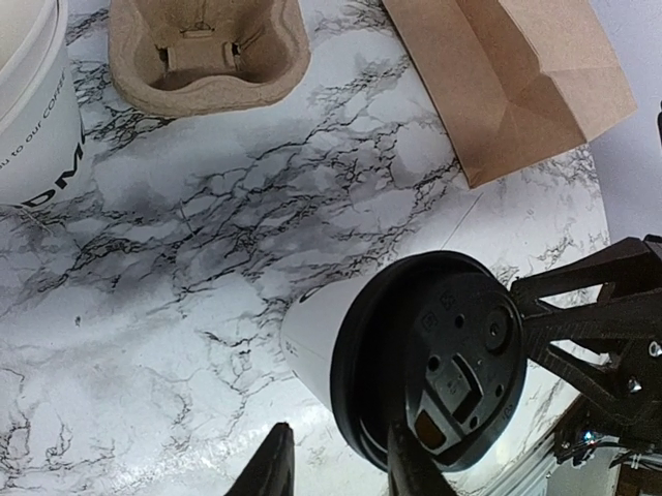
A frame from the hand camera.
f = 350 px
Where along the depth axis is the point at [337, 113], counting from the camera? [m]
0.236
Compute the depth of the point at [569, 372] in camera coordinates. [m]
0.125
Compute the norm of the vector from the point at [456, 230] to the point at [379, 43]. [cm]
17.3
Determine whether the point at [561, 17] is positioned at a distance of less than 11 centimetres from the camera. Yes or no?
No.
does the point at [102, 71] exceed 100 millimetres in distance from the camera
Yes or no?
Yes.
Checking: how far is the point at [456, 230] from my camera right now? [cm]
27.8
